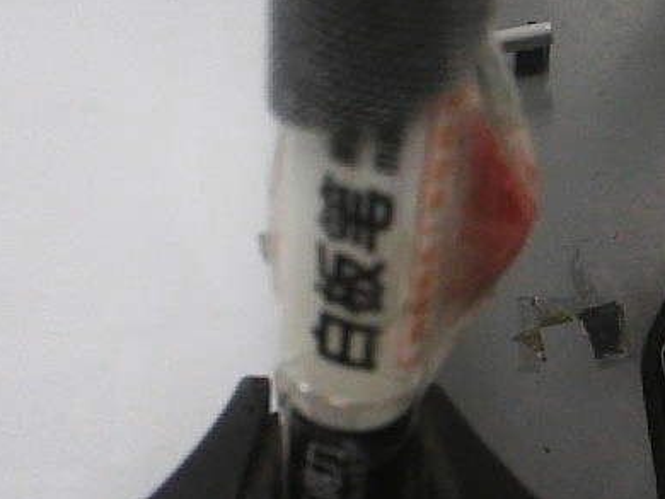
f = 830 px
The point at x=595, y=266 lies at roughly 111.0 centimeters from the camera.
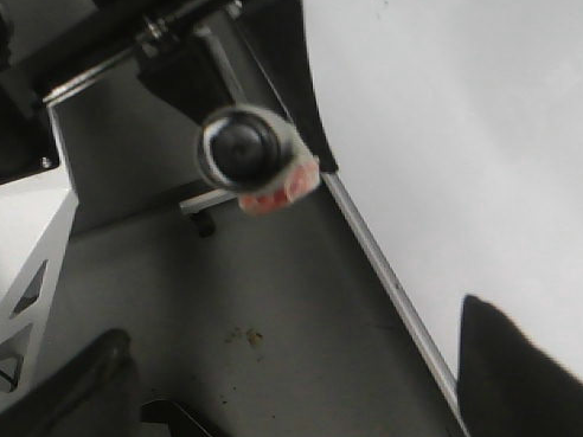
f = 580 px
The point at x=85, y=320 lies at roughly 126.3 centimeters from the camera.
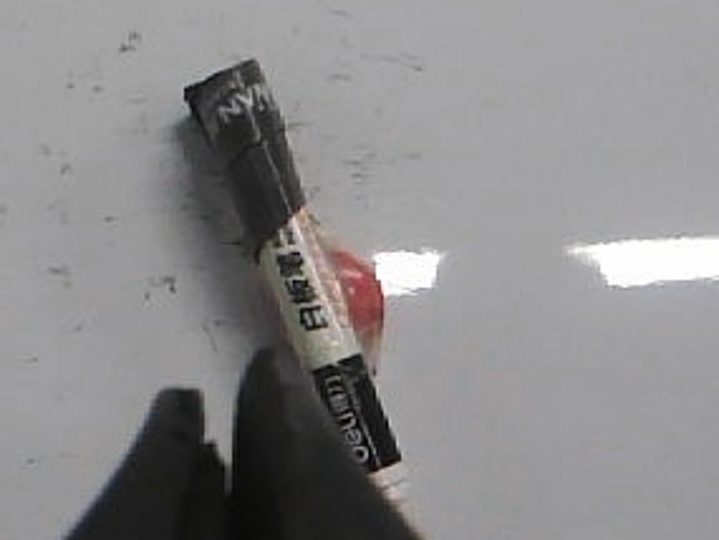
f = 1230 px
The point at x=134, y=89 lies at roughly 33.9 centimeters from the camera.
